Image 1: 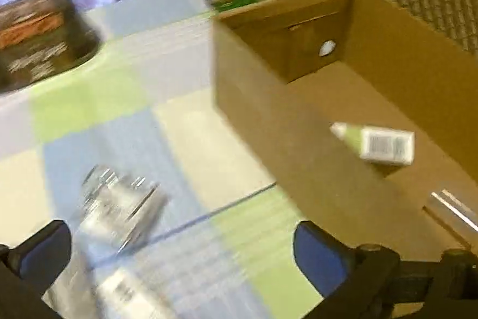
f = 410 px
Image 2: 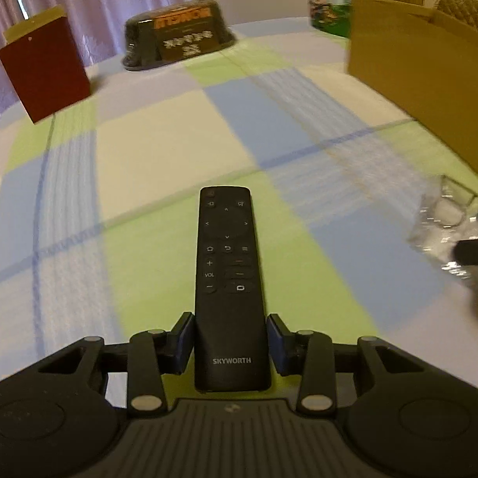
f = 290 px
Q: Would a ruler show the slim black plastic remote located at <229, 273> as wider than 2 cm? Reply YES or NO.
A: YES
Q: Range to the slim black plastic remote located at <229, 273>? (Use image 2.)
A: approximately 16.9 cm
